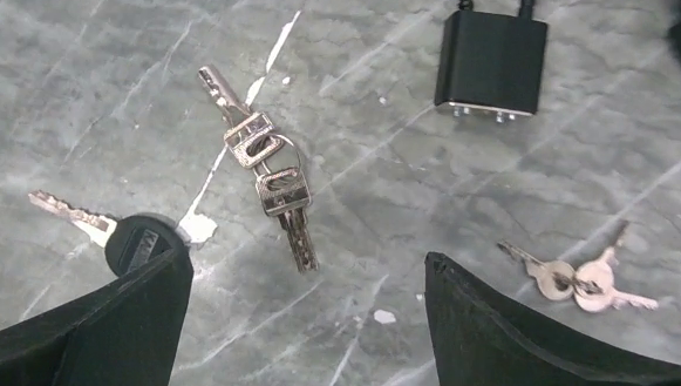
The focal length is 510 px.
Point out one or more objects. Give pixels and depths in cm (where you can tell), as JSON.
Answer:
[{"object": "black cable padlock", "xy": [490, 62]}, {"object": "black-headed key", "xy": [128, 244], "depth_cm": 18.8}]

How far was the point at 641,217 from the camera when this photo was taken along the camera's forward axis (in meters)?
0.194

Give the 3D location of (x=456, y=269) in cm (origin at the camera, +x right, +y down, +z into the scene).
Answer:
(2.9, 1.9, 12.8)

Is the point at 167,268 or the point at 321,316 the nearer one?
the point at 167,268

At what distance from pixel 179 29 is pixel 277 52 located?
37mm

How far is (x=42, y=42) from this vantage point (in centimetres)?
18.7

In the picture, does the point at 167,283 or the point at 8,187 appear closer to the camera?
the point at 167,283

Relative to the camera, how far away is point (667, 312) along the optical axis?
0.197m

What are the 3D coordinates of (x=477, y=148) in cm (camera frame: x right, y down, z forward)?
(5.1, -1.7, 19.1)

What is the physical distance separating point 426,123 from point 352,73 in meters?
0.033

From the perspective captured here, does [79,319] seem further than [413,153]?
No

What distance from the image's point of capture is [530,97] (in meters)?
0.172

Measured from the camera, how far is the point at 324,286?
195 mm

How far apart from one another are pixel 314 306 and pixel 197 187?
0.210 ft

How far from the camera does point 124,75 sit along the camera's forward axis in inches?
7.41

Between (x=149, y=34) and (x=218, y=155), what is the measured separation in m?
0.051

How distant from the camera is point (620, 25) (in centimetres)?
18.8

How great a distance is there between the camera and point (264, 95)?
18.9 centimetres
